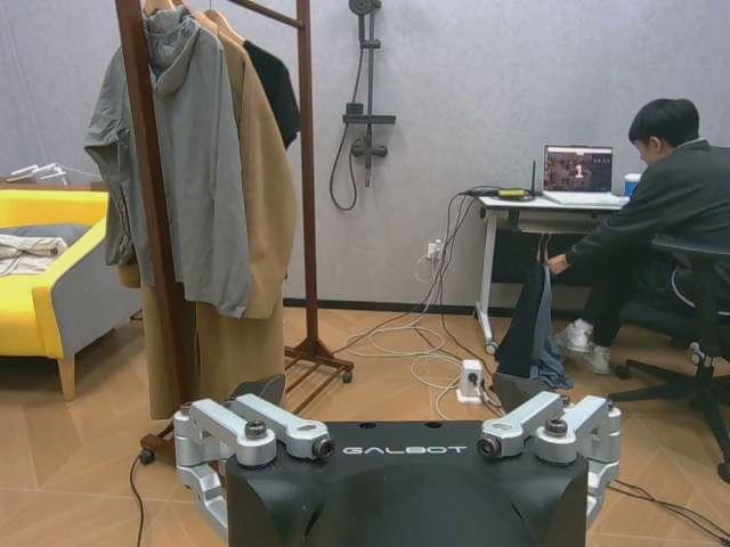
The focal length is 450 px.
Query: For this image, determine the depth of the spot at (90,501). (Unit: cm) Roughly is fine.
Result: I'd estimate 128 cm.
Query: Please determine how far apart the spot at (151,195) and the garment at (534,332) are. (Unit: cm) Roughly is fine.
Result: 146 cm or so.
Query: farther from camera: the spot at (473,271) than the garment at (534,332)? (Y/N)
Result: Y
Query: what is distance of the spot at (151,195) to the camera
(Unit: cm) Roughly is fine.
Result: I'd estimate 109 cm.
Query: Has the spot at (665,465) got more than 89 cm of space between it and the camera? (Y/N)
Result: Y
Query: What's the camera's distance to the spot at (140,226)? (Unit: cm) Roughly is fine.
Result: About 118 cm from the camera.
